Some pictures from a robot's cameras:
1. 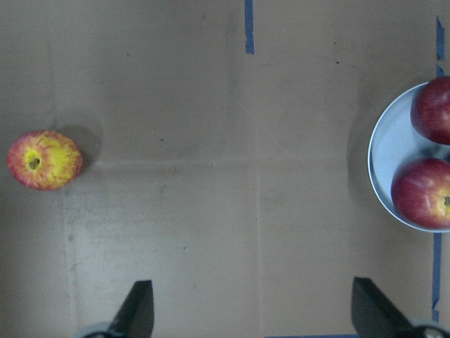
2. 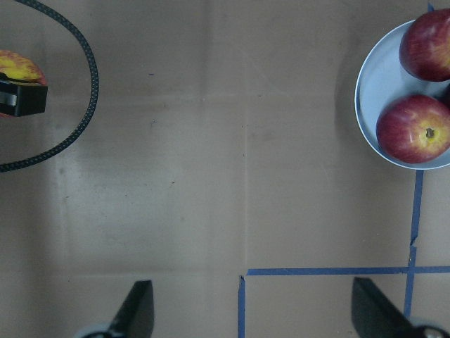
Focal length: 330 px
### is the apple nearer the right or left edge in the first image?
Left.

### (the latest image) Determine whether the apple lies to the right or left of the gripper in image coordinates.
Right.

